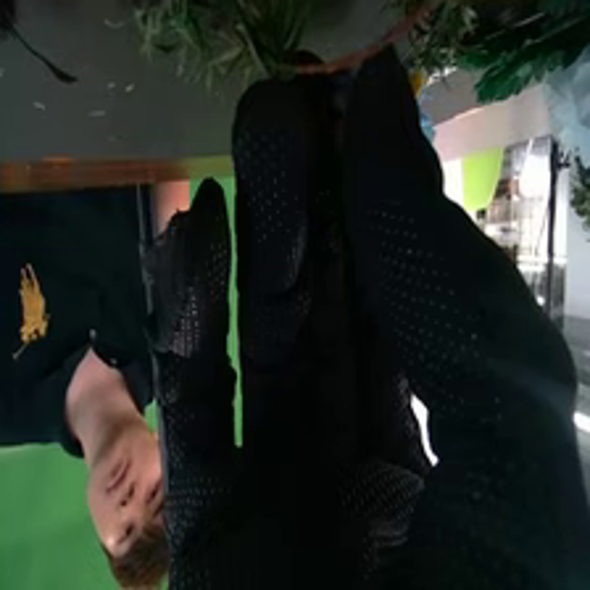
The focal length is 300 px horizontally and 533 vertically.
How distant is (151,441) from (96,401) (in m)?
0.124

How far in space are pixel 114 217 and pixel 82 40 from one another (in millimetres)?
584

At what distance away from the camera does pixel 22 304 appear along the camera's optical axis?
56.2 cm

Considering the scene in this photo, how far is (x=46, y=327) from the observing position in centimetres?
58.4

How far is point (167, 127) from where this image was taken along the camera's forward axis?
0.644ft

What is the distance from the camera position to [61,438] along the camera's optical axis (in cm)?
64.7

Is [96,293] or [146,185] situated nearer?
[146,185]

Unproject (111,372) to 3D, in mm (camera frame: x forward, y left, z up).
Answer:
(661, 416, -100)

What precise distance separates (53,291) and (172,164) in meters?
0.486

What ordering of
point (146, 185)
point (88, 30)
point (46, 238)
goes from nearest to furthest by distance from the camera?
point (88, 30)
point (146, 185)
point (46, 238)

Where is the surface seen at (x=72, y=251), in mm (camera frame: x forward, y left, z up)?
(584, 446, 46)

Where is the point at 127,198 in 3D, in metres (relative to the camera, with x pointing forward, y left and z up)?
(0.624, 0.359, 0.112)

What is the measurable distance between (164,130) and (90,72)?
70 millimetres

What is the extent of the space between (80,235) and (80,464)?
0.789 metres

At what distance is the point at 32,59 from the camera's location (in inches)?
4.51

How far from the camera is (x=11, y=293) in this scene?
0.555 m

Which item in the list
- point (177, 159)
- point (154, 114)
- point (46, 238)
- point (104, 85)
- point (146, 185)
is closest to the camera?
point (104, 85)

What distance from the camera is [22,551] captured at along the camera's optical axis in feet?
3.395

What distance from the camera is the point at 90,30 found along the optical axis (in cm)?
10.7

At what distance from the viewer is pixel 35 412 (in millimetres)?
612

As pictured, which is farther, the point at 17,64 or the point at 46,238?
the point at 46,238

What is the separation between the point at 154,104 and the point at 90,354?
61.3 centimetres

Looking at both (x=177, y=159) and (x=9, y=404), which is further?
(x=9, y=404)
